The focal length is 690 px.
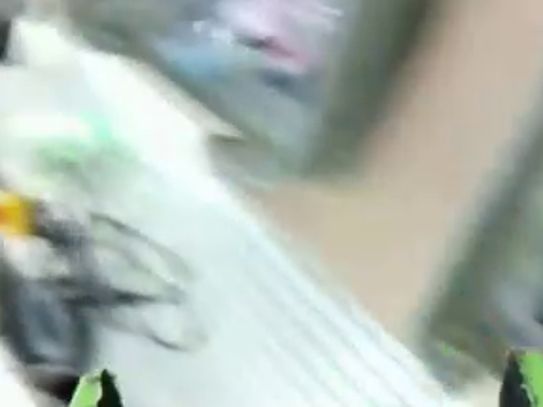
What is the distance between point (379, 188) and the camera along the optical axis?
1.546ft

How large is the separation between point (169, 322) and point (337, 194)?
1.437 feet

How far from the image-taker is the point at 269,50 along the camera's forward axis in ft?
1.68

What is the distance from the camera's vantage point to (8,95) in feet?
2.84

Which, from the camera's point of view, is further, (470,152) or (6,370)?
(6,370)

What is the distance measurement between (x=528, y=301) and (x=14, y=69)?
74.9 cm

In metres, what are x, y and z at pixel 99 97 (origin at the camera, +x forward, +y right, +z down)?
(0.922, -0.237, -0.146)

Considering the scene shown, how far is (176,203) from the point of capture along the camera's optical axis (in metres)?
0.82

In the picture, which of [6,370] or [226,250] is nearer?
[226,250]

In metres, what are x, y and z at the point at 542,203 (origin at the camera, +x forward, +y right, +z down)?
(0.361, 0.149, 0.000)

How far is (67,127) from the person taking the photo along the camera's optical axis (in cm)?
89.8

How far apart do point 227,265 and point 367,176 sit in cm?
33.2

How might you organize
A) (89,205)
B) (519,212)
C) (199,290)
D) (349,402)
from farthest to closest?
(89,205), (199,290), (349,402), (519,212)

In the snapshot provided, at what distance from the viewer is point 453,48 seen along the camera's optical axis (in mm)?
418

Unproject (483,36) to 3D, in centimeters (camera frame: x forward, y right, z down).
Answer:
(40.2, 13.0, -10.3)

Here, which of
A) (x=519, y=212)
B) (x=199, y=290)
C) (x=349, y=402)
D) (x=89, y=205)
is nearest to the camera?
(x=519, y=212)

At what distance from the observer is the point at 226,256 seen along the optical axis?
0.77 m

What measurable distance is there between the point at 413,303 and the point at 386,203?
2.81 inches

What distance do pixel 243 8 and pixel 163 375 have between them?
0.54 metres

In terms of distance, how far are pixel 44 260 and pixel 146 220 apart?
240mm

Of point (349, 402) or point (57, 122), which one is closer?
point (349, 402)

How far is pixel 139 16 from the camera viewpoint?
0.59 metres

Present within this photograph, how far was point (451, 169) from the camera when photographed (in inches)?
16.98
